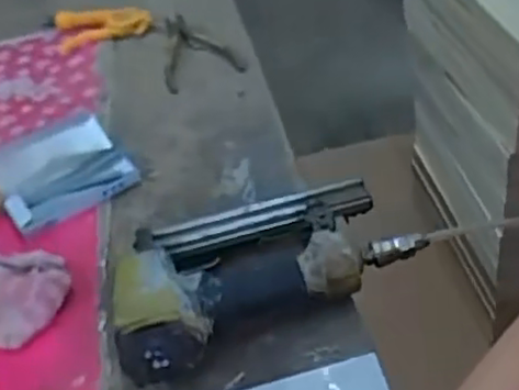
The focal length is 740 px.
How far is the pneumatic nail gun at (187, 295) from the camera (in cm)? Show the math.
Opposite edges: (124, 374), (420, 234)
Physical size across the line of sight ~ 27.2 cm
Size in the image = sqrt((420 - 124)**2 + (374 - 234)**2) = 327 px
Distance = focal length * physical size / size in the image = 740 * 27.2 / 327 = 61.6 cm
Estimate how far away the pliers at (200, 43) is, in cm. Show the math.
Opposite edges: (164, 67), (246, 67)
Physical size across the line of sight ~ 10.1 cm
Size in the image = 246 - 164 = 82 px
Distance = focal length * physical size / size in the image = 740 * 10.1 / 82 = 91.1 cm
